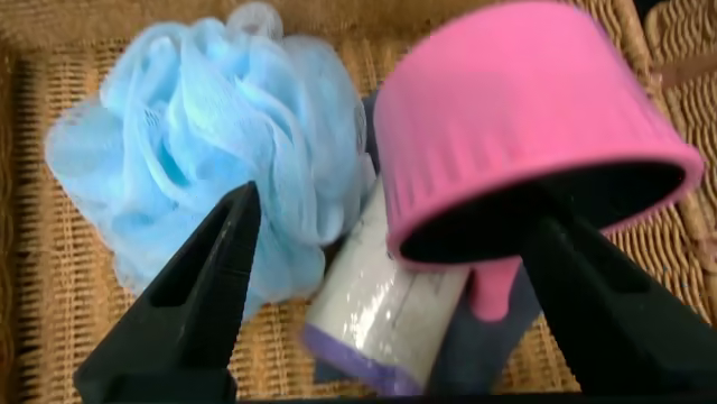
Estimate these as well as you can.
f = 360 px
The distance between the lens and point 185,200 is 13.1 cm.
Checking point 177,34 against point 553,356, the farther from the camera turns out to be point 553,356.
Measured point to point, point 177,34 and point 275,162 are 6.9 cm apart.
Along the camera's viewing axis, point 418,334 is 14.8 cm out.
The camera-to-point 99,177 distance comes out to 13.1 cm.
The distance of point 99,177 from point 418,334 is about 13.6 cm.
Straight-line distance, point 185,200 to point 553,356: 24.1 cm.
